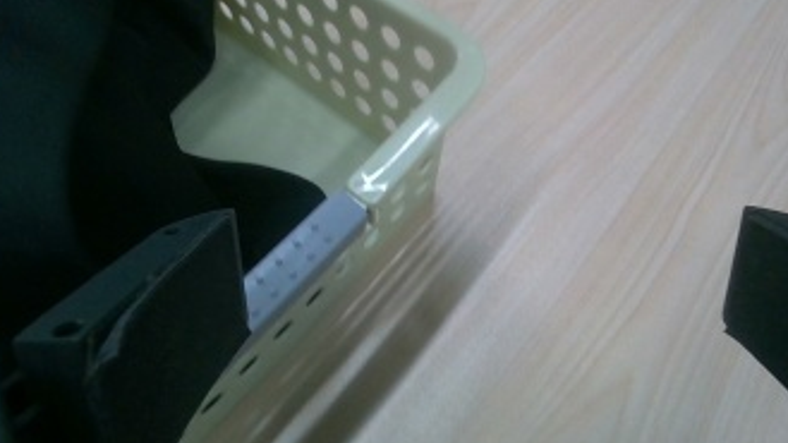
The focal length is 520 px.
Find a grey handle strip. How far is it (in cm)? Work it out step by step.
Location: (305, 259)
Edge pixels: (281, 243), (313, 275)
Apparent span = √((313 - 281)² + (275 - 243)²) = 45 px
Actual span ≈ 1.1 cm
Depth = focal length · actual span / apparent span = 520 · 1.1 / 45 = 12.7 cm
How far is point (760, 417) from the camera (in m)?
0.19
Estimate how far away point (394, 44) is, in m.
0.18
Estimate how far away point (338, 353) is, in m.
0.20
